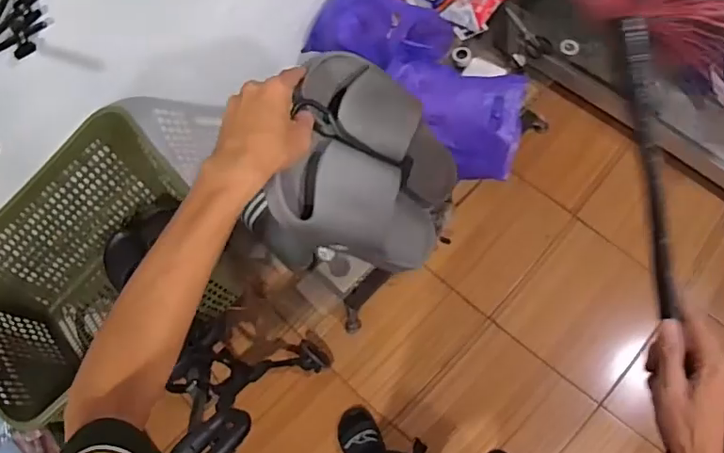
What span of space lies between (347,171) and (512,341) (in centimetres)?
113.2

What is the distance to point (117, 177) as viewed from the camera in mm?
1205

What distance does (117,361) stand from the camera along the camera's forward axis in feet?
1.364

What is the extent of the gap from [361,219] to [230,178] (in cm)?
17.0

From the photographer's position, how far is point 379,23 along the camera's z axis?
121.4 cm

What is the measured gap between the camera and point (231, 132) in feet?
1.652

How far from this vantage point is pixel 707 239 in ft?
5.052

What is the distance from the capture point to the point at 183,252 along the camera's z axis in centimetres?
45.3

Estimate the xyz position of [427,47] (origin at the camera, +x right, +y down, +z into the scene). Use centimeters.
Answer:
(15.4, -42.1, 131.3)

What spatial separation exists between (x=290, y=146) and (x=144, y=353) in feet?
0.735

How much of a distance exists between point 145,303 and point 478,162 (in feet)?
3.053

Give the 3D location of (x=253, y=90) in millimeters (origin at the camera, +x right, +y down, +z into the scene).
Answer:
(-103, -124, 524)

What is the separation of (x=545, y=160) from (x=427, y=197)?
45.39 inches

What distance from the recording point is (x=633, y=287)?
1.530 meters

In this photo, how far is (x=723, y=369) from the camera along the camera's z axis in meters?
0.394

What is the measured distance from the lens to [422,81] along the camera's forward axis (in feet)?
3.851

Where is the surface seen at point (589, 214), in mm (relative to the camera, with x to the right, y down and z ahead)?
(691, -24, 1673)

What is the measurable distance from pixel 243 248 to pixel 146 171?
62.0 cm
